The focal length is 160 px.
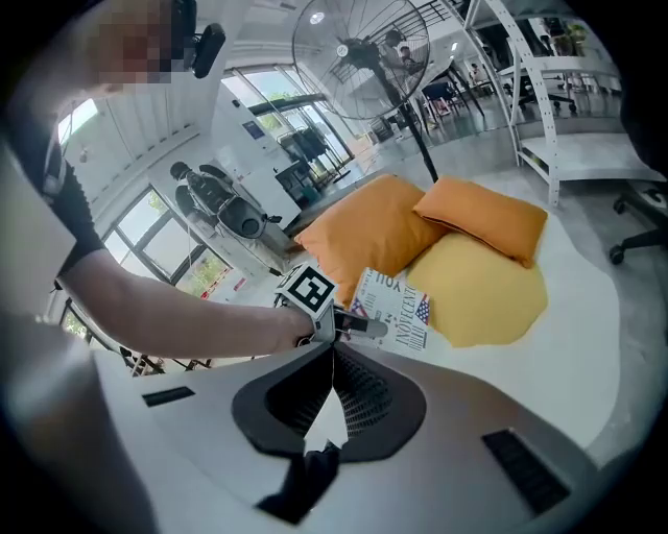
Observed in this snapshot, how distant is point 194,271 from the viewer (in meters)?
2.29

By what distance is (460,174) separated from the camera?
991 mm

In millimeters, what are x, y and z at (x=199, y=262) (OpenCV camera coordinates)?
(-2381, -66, 2357)

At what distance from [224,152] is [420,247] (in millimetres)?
3558

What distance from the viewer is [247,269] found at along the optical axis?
2195 mm

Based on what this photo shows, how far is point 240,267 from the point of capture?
212.2 centimetres

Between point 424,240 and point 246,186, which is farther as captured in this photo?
point 246,186

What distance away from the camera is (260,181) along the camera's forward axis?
2219 mm

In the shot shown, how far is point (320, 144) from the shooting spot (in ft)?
9.92

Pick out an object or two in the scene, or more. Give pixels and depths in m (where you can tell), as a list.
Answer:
- book (402, 314): 0.304 m
- standing fan (360, 47)

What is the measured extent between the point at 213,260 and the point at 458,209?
334.0 centimetres

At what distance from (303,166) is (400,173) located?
2.56 metres

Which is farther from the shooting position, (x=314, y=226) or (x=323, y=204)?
(x=323, y=204)

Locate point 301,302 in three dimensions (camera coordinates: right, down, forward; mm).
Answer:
(-43, 50, 210)

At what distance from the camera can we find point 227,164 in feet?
7.53

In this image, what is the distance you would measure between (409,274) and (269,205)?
8.004 ft

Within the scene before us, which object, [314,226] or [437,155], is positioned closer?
[314,226]

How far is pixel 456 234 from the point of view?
1.358 feet
